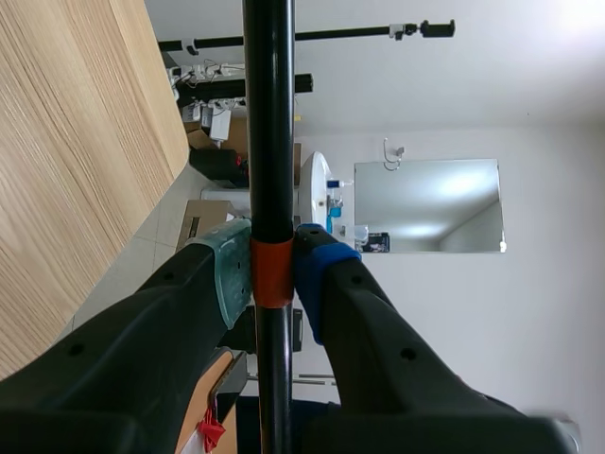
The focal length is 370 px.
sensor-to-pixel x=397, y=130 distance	8 ft
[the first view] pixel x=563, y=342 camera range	7 ft
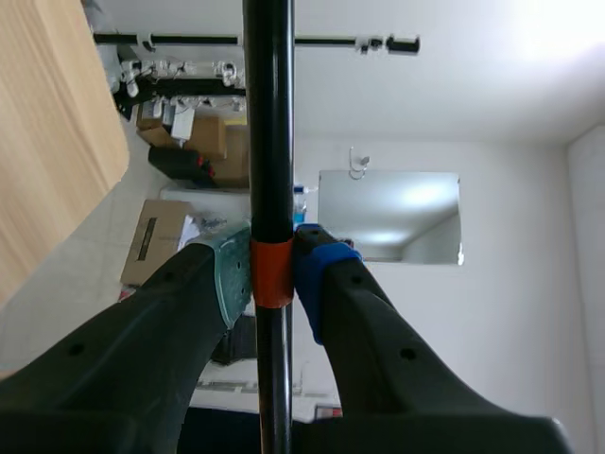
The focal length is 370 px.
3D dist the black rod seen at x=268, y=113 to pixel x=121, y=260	7 ft
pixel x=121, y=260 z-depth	6 ft
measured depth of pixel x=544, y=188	8 ft
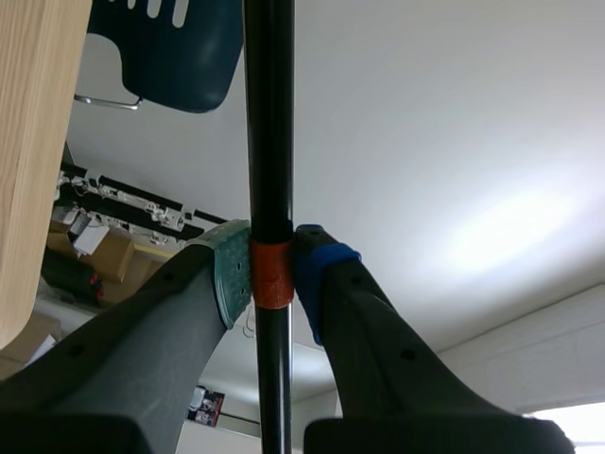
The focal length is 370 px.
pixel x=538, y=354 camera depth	7 ft
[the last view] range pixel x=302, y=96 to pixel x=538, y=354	6 ft
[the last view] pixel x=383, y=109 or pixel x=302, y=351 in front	pixel x=383, y=109
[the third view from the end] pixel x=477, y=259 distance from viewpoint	8 ft
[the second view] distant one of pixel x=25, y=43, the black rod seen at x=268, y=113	pixel x=25, y=43
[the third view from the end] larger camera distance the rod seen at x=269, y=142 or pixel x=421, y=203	pixel x=421, y=203
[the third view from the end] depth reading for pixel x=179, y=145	2 ft
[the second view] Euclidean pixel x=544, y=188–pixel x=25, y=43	9 ft
